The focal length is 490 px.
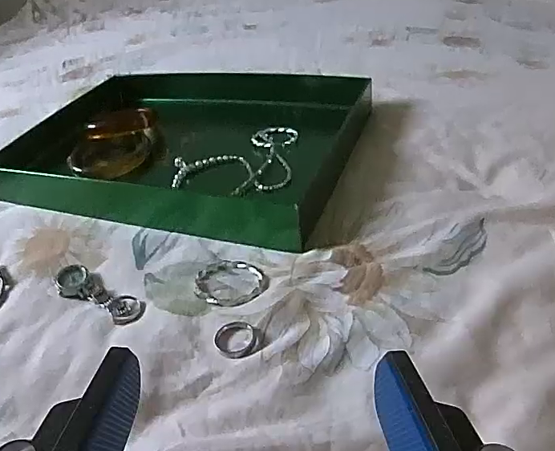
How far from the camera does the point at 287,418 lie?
20.0 centimetres

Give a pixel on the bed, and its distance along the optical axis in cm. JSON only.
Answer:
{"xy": [528, 180], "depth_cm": 32.4}

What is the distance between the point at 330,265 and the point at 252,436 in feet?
0.372

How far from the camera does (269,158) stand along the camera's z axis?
386mm

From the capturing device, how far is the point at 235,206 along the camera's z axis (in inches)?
11.53

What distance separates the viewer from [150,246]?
31.3cm

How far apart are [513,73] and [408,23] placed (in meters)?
0.275

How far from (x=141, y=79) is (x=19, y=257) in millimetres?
279

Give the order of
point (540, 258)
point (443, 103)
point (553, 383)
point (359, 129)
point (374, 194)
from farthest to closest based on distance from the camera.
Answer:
point (443, 103), point (359, 129), point (374, 194), point (540, 258), point (553, 383)

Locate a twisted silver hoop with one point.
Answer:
[232, 282]

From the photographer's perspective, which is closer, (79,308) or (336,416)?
(336,416)

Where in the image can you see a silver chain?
(257, 178)

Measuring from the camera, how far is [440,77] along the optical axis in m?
0.495

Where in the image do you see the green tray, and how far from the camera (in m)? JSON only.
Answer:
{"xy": [127, 204], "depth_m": 0.327}

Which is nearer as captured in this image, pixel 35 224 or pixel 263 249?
pixel 263 249

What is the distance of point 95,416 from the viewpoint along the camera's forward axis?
0.282 ft

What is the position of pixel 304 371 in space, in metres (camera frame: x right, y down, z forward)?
(0.013, 0.066, 0.219)

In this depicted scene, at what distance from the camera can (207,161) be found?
39.0cm

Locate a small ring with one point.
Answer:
[239, 340]

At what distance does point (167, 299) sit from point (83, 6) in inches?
56.19

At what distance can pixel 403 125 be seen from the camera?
41.1 centimetres

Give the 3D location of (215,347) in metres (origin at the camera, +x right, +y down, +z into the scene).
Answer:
(-0.030, 0.060, 0.237)
